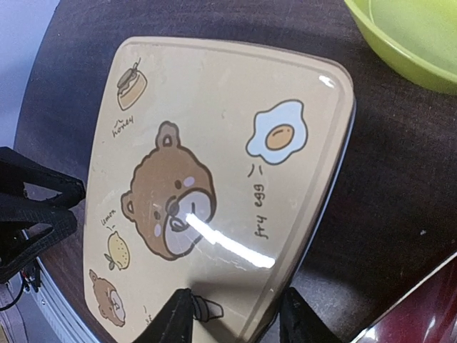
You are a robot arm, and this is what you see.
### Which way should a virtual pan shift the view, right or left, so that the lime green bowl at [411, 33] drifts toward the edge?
left

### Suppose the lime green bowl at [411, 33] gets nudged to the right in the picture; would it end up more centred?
no

